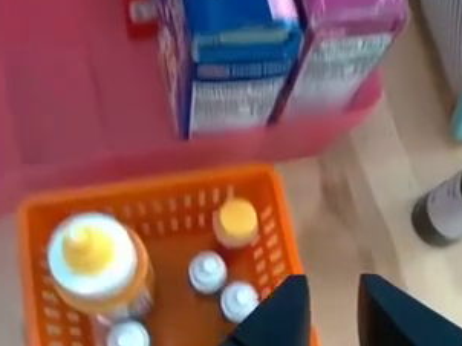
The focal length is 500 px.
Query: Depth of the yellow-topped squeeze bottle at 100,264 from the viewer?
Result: 0.160 m, roughly.
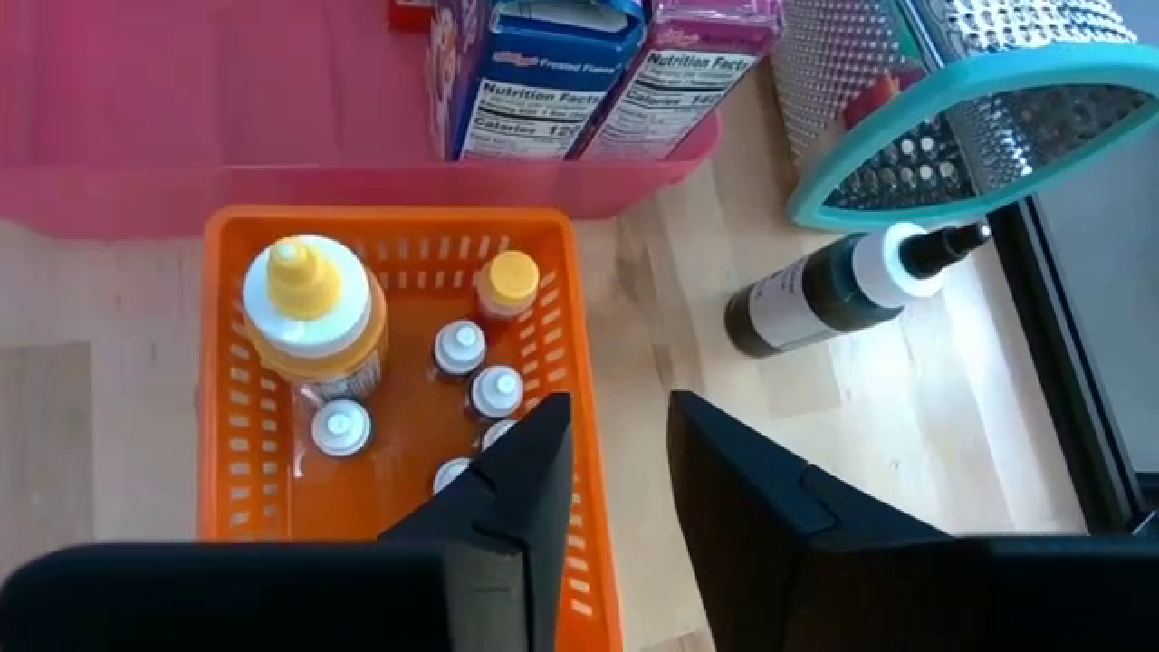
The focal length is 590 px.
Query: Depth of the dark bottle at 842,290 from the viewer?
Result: 0.210 m, roughly.
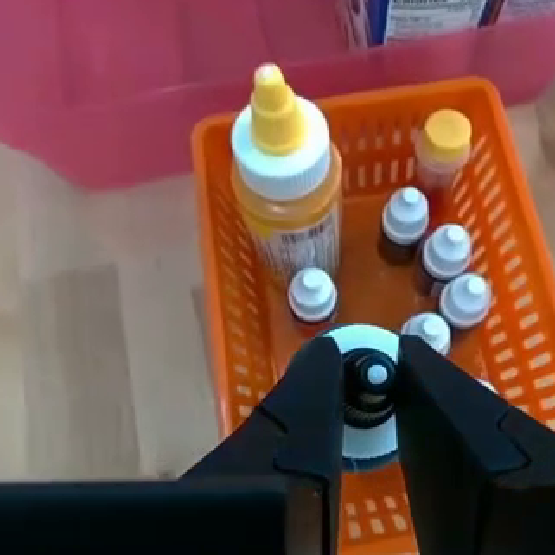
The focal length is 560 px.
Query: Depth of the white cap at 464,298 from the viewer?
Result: 0.191 m, roughly.
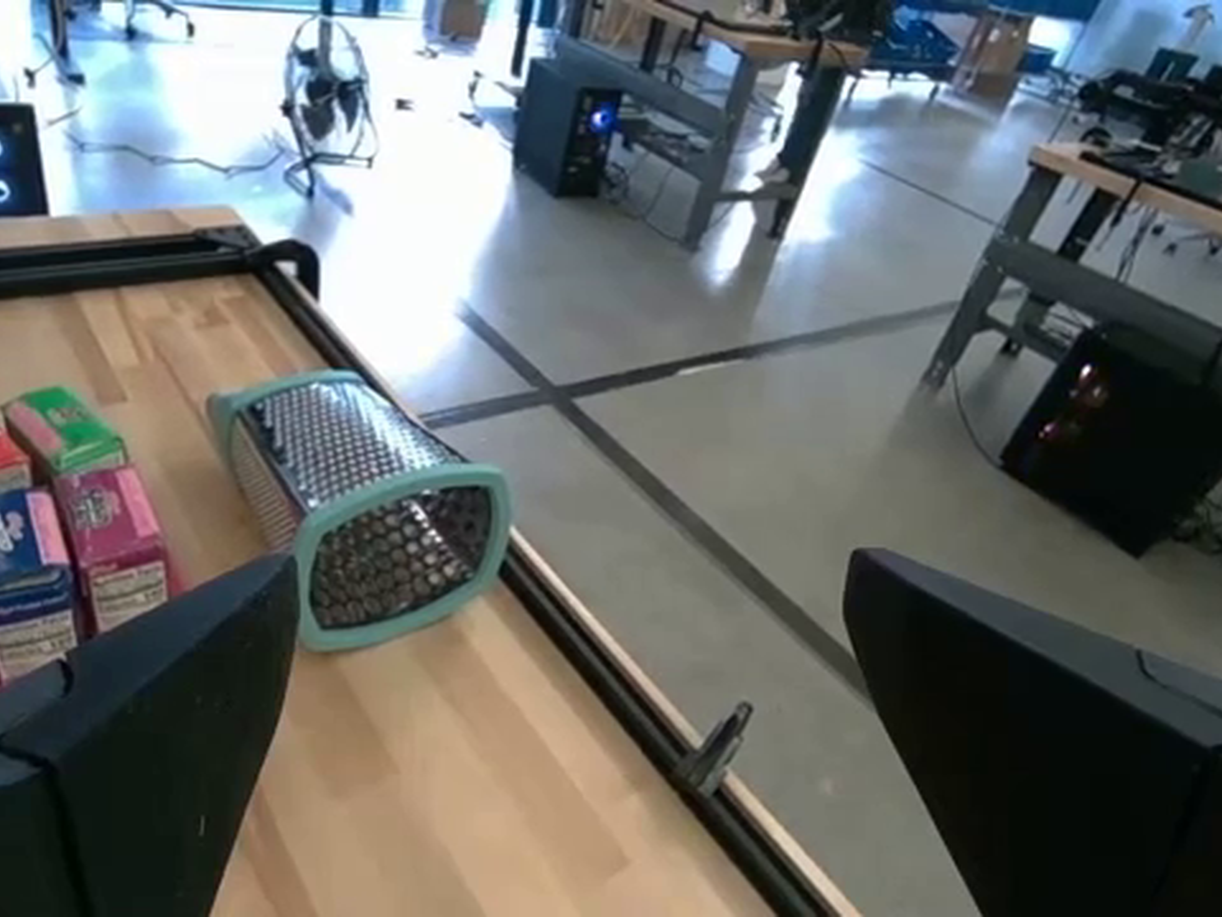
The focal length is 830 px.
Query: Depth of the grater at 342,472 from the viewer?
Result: 0.511 m, roughly.
